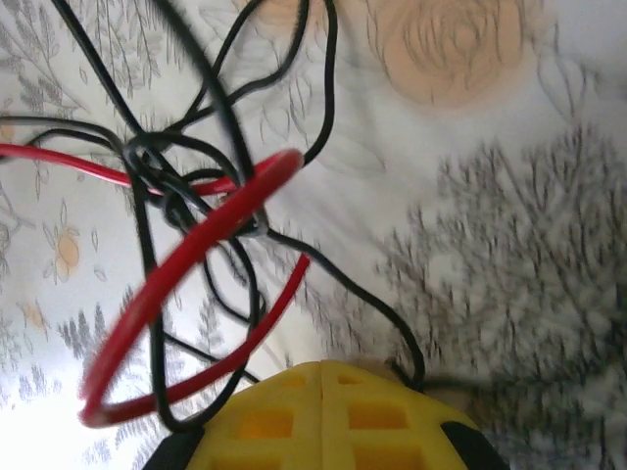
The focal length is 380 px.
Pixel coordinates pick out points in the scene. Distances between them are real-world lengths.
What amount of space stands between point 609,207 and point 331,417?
0.195ft

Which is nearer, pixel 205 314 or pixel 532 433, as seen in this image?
pixel 532 433

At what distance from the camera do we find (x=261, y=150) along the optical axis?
3.76 inches

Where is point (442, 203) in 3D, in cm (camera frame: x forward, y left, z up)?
(7.7, -2.5, 0.6)

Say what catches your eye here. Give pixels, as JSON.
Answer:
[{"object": "dark strand", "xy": [399, 321]}]

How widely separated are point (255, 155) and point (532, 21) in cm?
6.4

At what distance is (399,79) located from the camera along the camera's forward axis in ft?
0.254

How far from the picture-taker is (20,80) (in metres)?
0.141

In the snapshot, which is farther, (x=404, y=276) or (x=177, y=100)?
(x=177, y=100)

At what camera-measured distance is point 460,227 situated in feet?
0.249

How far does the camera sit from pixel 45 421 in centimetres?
17.2

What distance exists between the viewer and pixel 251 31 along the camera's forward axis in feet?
0.301

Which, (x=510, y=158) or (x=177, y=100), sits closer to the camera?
(x=510, y=158)

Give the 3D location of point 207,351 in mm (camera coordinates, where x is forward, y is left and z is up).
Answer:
(115, 33, -35)

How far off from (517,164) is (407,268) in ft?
0.097

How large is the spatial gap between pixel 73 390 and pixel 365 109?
161 mm

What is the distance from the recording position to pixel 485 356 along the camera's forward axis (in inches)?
3.05

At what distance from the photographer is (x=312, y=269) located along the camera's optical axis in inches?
3.68
